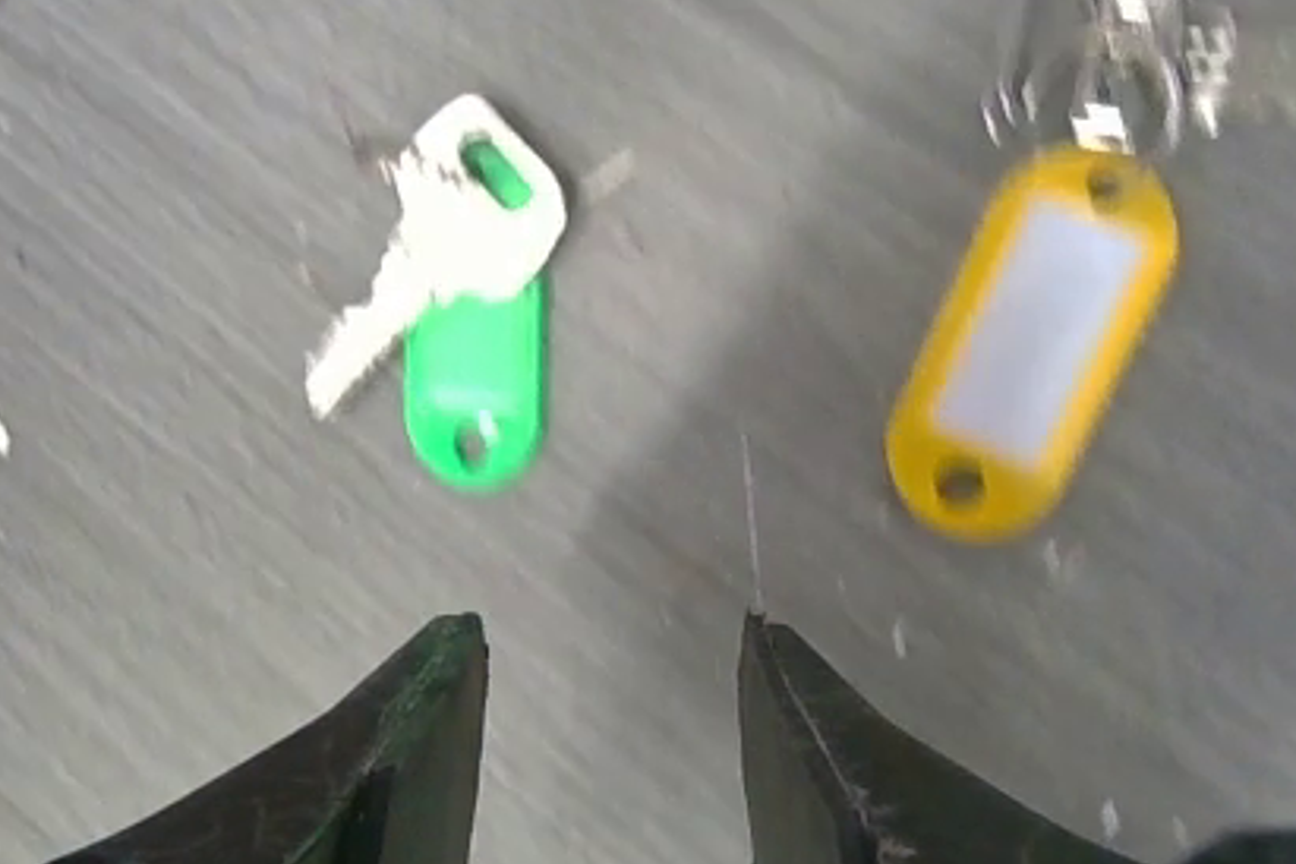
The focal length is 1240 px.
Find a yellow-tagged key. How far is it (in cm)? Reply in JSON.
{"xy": [1061, 282], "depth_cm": 14.5}
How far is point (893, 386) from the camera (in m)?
0.159
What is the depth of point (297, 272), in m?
0.192
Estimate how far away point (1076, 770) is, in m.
0.158
